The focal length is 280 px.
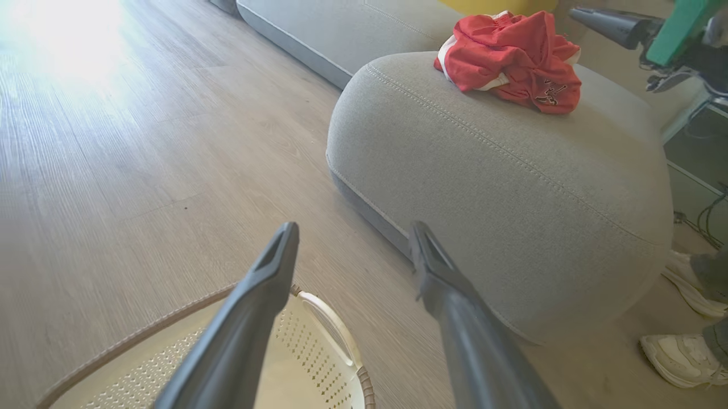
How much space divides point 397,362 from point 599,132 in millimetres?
502

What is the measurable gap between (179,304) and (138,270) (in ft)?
0.33

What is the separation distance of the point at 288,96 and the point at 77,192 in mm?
667

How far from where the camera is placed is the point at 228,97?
905 millimetres

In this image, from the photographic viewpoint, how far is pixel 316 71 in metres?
1.17

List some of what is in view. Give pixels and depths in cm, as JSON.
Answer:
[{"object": "seat", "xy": [483, 199], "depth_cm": 39.9}]

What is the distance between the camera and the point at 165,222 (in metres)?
0.54

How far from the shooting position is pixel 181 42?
43.47 inches

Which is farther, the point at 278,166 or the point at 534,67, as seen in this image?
the point at 278,166

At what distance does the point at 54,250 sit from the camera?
0.45 meters

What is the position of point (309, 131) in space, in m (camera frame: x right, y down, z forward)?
(-0.166, -0.207, 0.889)

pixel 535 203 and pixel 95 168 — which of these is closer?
pixel 535 203

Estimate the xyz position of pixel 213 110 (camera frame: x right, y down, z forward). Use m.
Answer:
(-0.449, -0.261, 0.840)

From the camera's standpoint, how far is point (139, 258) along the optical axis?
1.586 feet

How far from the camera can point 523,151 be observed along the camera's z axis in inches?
14.71

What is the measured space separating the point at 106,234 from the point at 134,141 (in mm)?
282

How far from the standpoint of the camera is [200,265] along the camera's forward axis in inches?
19.79

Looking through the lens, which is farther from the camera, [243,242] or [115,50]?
[115,50]
